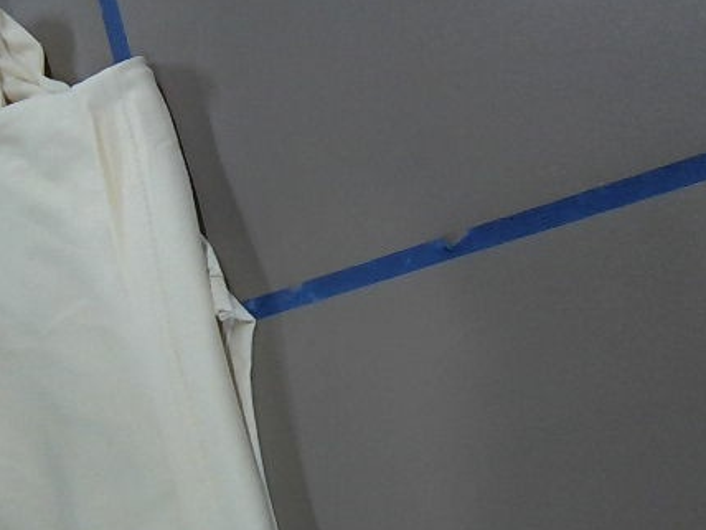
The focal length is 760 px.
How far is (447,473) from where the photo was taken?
1.029 feet

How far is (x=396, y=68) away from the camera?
0.317m

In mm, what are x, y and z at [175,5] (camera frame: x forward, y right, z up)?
(363, -83, 122)

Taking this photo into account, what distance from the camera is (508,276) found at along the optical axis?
0.300m

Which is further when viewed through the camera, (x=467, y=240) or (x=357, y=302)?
(x=357, y=302)

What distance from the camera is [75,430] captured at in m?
0.381

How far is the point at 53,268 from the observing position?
15.09 inches

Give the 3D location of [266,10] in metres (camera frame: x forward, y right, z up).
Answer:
(0.343, -0.039, 0.114)

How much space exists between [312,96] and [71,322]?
158 mm

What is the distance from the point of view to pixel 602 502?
0.289m

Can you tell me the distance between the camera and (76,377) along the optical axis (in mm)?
378

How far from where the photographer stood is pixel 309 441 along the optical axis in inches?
13.42

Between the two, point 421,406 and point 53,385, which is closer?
point 421,406

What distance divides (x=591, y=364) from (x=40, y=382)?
261mm

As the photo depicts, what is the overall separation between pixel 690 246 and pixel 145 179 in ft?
0.794

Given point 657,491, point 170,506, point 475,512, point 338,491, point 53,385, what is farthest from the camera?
point 53,385

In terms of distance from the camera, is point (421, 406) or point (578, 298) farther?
point (421, 406)

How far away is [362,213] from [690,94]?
5.47 inches

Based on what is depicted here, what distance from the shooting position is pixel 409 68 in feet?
1.031

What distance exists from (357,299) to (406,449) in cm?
6.6

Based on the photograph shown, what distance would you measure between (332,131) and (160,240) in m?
0.096

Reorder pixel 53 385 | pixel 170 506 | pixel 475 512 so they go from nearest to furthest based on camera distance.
pixel 475 512 → pixel 170 506 → pixel 53 385

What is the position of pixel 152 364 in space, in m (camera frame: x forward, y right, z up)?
(0.358, -0.090, -0.045)
